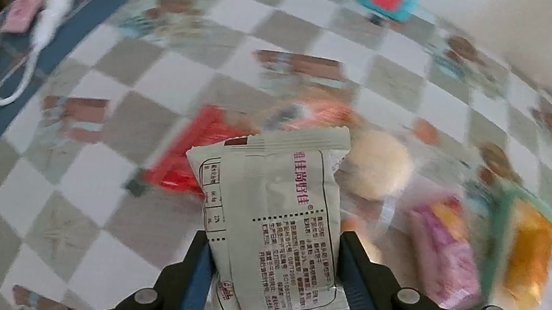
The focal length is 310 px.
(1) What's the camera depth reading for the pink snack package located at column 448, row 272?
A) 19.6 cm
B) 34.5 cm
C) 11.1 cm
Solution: A
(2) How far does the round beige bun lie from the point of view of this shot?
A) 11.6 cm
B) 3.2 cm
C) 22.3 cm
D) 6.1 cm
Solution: C
